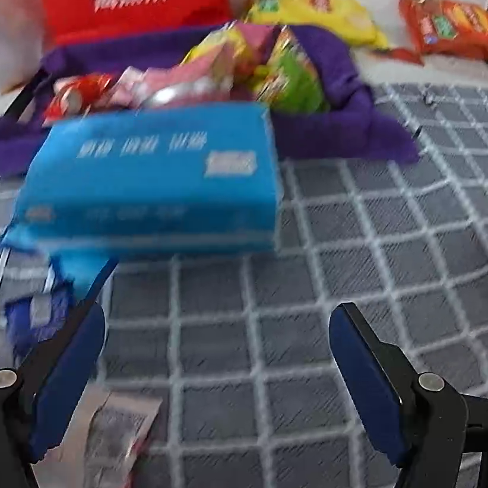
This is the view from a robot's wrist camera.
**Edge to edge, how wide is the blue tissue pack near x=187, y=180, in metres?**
0.093

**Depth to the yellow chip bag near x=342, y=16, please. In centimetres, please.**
39.7

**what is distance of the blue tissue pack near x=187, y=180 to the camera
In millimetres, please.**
191

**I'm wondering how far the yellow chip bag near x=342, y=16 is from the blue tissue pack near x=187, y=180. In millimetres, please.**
354

